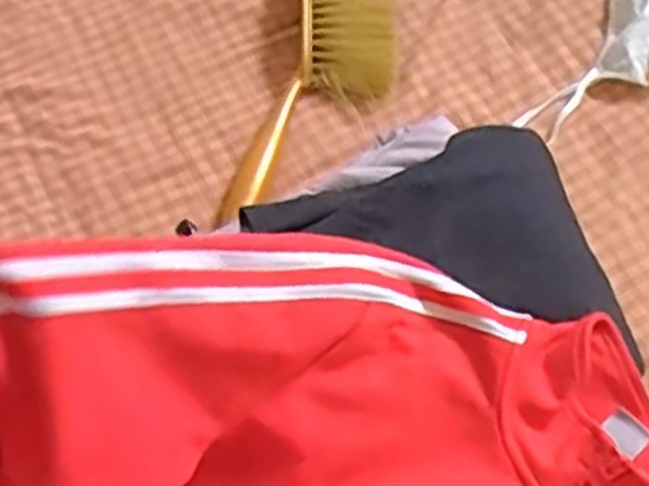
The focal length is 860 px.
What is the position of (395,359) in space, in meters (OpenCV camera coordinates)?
(0.045, 0.074, 0.548)

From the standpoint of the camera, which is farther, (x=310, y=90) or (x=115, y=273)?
(x=310, y=90)

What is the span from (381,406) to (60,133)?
15.77 inches

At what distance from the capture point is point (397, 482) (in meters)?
0.530

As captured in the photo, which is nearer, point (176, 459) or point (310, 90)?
point (176, 459)

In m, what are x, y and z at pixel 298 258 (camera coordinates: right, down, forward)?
(-0.016, 0.010, 0.538)

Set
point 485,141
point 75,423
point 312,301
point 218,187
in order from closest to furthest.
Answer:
point 75,423, point 312,301, point 485,141, point 218,187

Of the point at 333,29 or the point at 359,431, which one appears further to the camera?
the point at 333,29

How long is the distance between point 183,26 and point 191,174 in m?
0.172

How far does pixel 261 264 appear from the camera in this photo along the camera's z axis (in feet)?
1.730

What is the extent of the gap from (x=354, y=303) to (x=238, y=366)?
0.083m

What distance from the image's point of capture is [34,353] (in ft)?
1.530

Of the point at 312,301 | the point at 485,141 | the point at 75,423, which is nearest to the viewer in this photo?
the point at 75,423

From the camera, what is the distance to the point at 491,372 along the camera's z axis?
54.7 centimetres

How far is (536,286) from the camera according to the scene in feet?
1.930

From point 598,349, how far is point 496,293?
0.075m

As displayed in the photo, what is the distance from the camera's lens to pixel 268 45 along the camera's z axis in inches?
31.68

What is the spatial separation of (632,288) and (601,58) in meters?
0.223

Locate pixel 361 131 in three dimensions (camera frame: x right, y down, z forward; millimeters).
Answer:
(32, -97, 753)

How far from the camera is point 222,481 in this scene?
0.548m

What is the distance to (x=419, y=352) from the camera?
55.0cm

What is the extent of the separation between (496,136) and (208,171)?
0.803 feet

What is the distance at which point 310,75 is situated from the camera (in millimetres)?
761
